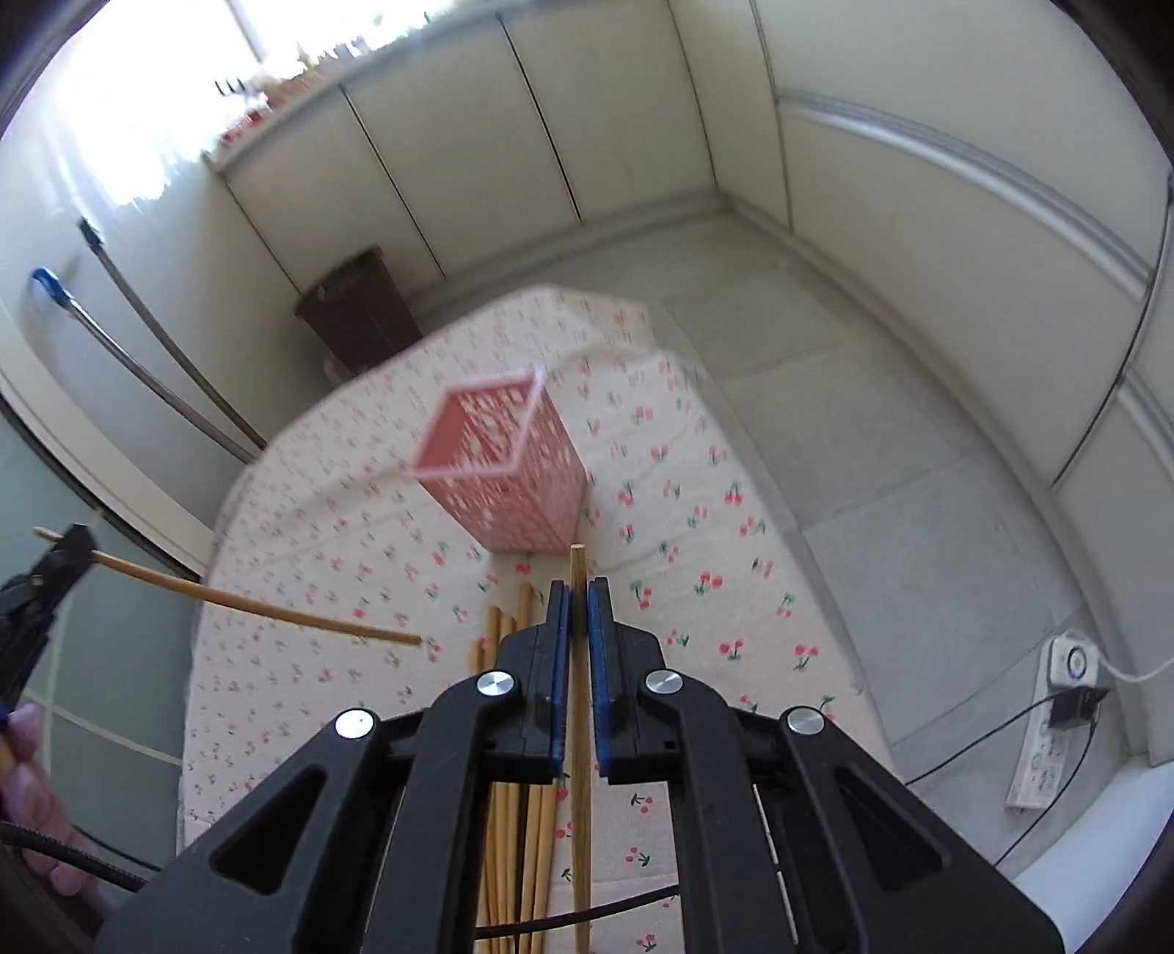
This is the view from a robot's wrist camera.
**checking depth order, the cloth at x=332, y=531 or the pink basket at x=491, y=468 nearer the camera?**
Pretty sure it's the pink basket.

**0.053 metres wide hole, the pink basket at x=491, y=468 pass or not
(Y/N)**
N

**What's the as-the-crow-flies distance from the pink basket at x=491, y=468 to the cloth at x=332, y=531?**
~26.7 centimetres

